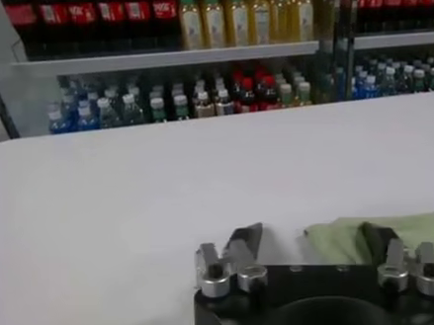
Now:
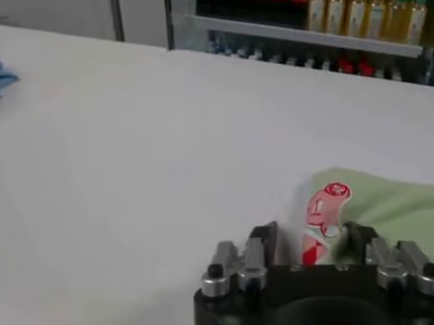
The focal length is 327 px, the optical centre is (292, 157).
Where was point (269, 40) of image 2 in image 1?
[142, 70]
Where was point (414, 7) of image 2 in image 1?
[299, 1]
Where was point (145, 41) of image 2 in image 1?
out of view
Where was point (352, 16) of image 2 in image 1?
[235, 23]
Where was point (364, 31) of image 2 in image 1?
[253, 37]
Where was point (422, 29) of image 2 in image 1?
[313, 22]
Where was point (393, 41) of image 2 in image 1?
[287, 42]
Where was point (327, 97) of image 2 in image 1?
[285, 160]
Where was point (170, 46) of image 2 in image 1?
[2, 112]
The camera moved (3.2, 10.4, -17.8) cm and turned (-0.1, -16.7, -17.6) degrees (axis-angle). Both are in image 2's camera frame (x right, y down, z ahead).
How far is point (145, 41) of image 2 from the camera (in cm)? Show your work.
Same point in image 1: out of view, so can't triangulate
Estimated depth ≈ 196.8 cm
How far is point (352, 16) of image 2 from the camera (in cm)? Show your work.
Same point in image 1: (235, 23)
Lens distortion: small
Without the rotation = (235, 23) rotated by (0.1, 16.7, 17.6) degrees = (373, 25)
Disparity in x = 373 - 352 = 21 px
Pixels from centre = 373 - 292 = 81 px
Depth = (focal length * move right - pixels from centre * move ahead) / disparity = (327 * 3.2 - 81 * (-17.8)) / 21 = (1046.4 - (-1441.8)) / 21 = 2488.2 / 21 = 118.5 cm
